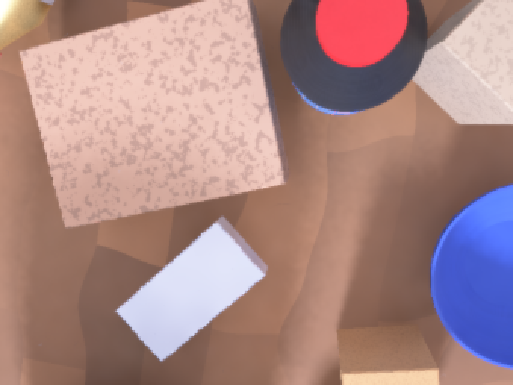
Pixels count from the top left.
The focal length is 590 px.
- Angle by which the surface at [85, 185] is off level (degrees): 0
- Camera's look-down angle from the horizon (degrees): 81
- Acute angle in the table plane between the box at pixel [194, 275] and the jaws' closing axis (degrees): 42
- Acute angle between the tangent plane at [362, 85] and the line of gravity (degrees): 28
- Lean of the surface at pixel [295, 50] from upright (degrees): 28
